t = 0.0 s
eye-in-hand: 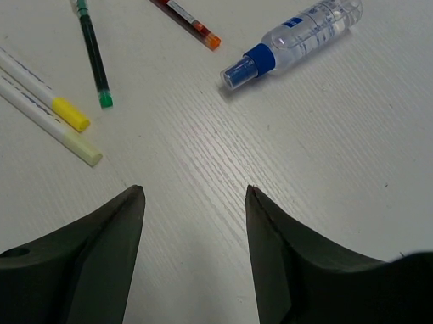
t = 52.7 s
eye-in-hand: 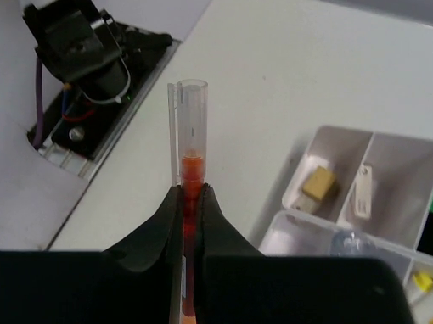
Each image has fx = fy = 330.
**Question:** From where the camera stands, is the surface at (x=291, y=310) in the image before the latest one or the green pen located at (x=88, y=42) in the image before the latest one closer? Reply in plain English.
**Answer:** Closer: the surface at (x=291, y=310) in the image before the latest one

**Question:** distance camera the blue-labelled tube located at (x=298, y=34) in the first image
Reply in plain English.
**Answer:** 0.259m.

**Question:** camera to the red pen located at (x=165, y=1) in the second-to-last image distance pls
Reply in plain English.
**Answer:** Its depth is about 0.285m.

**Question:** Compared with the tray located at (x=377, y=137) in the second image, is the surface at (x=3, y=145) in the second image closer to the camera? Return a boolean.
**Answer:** False

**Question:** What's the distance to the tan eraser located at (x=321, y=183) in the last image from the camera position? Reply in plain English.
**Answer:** 0.346m or so.

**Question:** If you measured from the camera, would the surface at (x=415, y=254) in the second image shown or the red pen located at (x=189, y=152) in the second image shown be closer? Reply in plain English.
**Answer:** Looks like the red pen located at (x=189, y=152) in the second image shown.

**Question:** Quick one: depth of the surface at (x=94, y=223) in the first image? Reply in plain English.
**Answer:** Its depth is about 0.099m.

